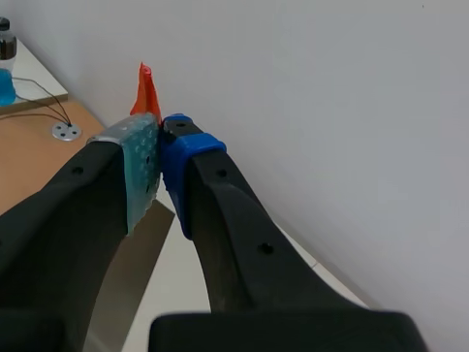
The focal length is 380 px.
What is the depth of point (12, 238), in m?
0.07
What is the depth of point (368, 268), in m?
0.59
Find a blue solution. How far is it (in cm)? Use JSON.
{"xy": [1, 92], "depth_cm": 95.7}
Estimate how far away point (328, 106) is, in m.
0.57
